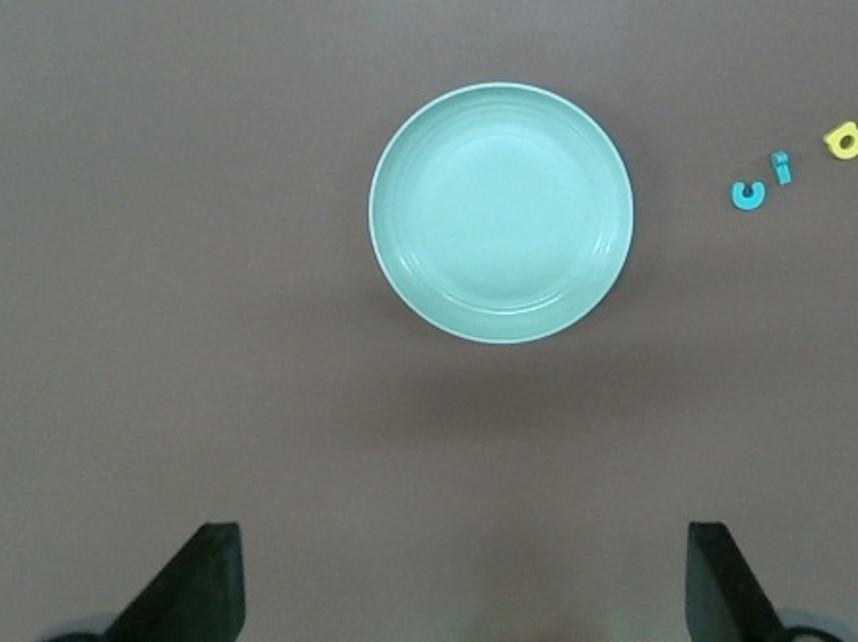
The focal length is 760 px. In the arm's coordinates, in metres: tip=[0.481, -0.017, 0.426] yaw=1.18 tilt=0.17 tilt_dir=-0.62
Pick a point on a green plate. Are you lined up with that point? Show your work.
Green plate: at (501, 198)
Spot straight below the gripper: (521, 197)
Offset right in the picture: about -0.015 m
Offset up in the picture: about 0.000 m
Picture right, in the arm's axes = (cos(yaw), sin(yaw)) = (cos(1.18), sin(1.18)) = (0.381, 0.925)
Picture up, in the arm's axes = (-sin(yaw), cos(yaw)) = (-0.925, 0.381)
Move = offset right * picture right + offset up * picture up = -0.015 * (0.381, 0.925) + 0.000 * (-0.925, 0.381) = (-0.006, -0.014) m
Target = tip + move = (0.481, -0.017) + (-0.006, -0.014) = (0.475, -0.031) m
Length of the move = sqrt((-0.006)^2 + (-0.014)^2) = 0.015 m
Lined up (within 0.02 m)? 0.015 < 0.02, so yes
